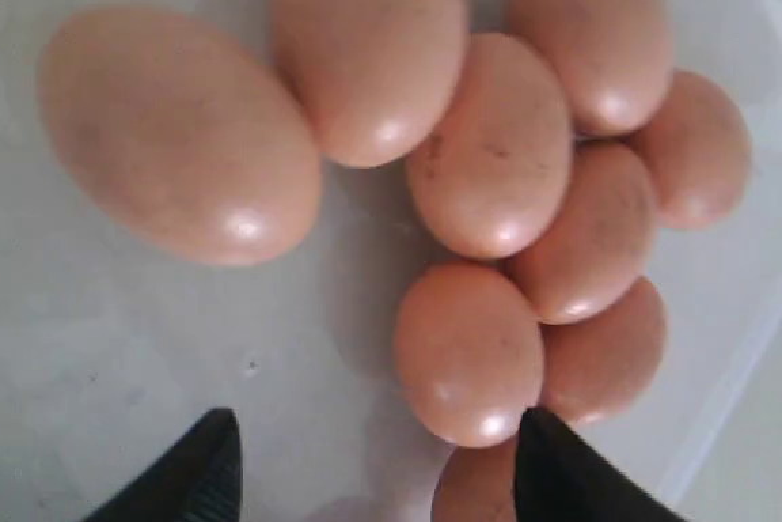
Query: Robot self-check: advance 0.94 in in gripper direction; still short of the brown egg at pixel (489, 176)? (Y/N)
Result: Y
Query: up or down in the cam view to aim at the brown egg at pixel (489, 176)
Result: For the fingers to point right at the brown egg at pixel (489, 176), the wrist-cam view says move up.
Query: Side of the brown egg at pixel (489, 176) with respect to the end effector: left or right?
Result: Relative to my fingers, the brown egg at pixel (489, 176) is on my right.
